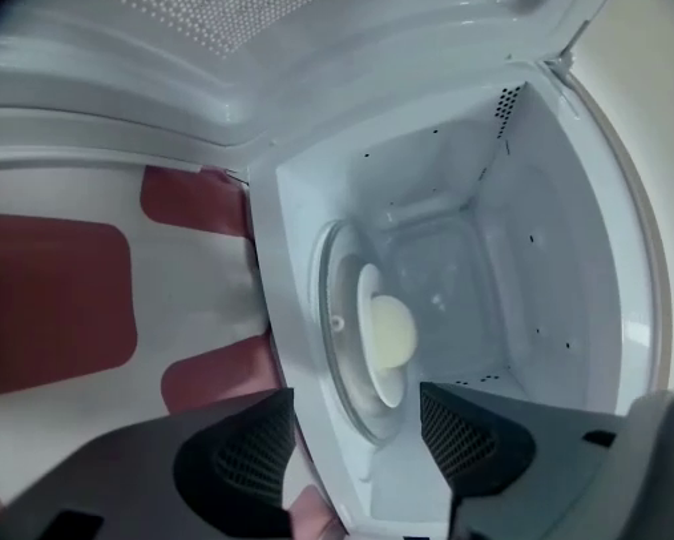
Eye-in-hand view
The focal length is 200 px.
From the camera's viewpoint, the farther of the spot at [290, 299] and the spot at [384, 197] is the spot at [384, 197].
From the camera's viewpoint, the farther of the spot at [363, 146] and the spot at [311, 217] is the spot at [311, 217].
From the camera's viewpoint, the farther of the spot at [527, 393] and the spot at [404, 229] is the spot at [404, 229].
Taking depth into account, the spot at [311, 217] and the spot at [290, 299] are 7 cm apart.
